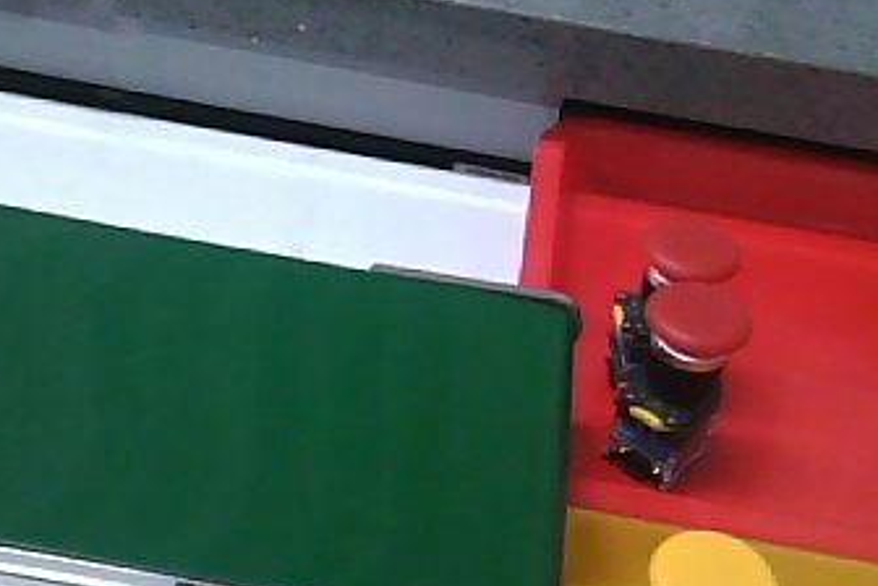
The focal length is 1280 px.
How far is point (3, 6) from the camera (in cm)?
62.1
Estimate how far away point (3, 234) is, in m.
0.464
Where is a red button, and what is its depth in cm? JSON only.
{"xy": [691, 249], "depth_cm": 49.2}
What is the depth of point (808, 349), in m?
0.572
